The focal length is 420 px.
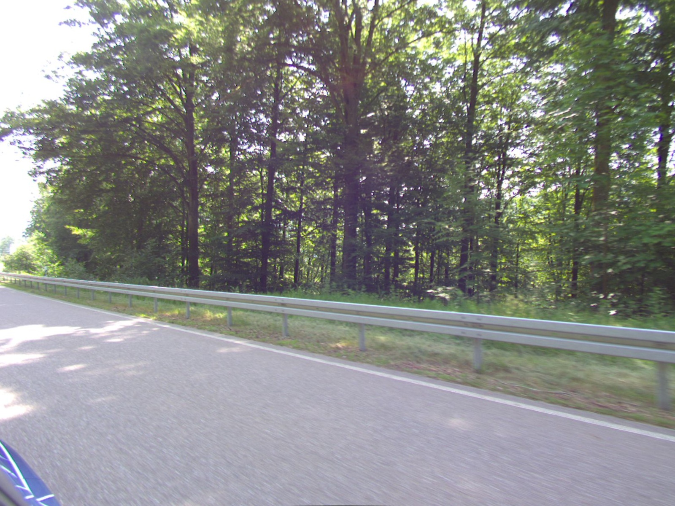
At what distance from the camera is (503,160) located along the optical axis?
2544cm

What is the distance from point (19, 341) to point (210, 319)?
3.85 meters

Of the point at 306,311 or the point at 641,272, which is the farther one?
the point at 641,272

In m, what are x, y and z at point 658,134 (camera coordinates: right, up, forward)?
(7.07, 2.53, 9.11)

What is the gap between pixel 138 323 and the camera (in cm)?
1053

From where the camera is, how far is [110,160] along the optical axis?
104ft

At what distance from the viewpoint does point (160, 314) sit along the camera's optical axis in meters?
12.1

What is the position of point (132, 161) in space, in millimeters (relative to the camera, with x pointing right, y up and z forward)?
(-15908, 6942, 33033)

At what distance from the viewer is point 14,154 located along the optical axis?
26969mm

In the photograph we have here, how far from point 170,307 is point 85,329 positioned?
4.48 meters

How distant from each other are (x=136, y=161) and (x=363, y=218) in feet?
81.3

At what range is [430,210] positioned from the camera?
20.1 m

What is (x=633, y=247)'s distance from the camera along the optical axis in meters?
9.25

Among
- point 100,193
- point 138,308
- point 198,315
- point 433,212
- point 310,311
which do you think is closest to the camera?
point 310,311

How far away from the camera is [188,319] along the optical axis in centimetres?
1095

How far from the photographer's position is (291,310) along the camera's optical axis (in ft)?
26.2

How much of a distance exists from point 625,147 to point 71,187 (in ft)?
117

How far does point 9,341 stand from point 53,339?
27.6 inches

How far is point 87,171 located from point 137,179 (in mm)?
8482

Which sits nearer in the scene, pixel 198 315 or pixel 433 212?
pixel 198 315

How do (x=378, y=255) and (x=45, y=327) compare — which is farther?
(x=378, y=255)

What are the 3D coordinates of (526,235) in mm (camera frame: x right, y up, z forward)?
(5103, 468, 11254)

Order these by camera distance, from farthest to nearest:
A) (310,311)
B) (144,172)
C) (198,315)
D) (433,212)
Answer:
(144,172) → (433,212) → (198,315) → (310,311)
